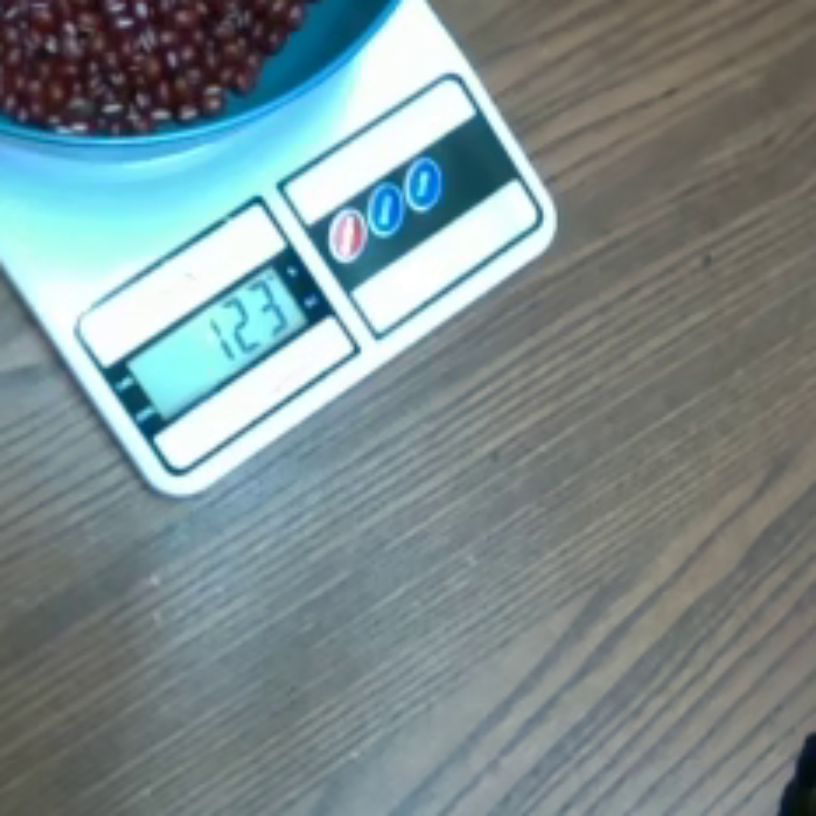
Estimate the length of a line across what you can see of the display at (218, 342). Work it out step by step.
Physical size ≈ 5.1 cm
Edges: (147, 390), (293, 293)
Size in the image = √((293 - 147)² + (390 - 293)²) = 175 px
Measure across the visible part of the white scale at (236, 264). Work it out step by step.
Physical size ≈ 15.1 cm
Edges: (28, 301), (441, 25)
Size in the image = √((441 - 28)² + (301 - 25)²) = 497 px
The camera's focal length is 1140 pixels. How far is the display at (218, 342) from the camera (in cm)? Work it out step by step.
Depth = focal length · physical size / size in the image = 1140 · 5.1 / 175 = 33.2 cm
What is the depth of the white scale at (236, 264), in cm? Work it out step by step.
Depth = focal length · physical size / size in the image = 1140 · 15.1 / 497 = 34.6 cm
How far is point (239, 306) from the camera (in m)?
0.334
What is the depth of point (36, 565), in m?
0.336
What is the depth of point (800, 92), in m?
0.388
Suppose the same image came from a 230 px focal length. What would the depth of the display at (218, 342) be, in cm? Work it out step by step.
Depth = focal length · physical size / size in the image = 230 · 5.1 / 175 = 6.7 cm
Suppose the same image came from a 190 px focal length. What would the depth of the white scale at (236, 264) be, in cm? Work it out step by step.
Depth = focal length · physical size / size in the image = 190 · 15.1 / 497 = 5.8 cm
